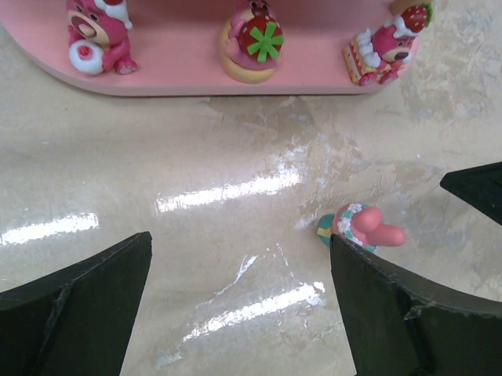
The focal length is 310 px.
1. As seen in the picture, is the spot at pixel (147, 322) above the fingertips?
No.
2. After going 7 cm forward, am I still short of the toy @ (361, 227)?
No
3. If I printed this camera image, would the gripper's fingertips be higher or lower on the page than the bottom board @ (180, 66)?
In the camera image, the gripper's fingertips appear lower than the bottom board @ (180, 66).
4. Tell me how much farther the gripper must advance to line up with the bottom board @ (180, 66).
6.2 in along the approach axis.
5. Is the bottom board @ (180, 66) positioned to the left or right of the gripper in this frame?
Left.
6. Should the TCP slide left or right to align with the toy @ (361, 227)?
Right, as far as I can tell.
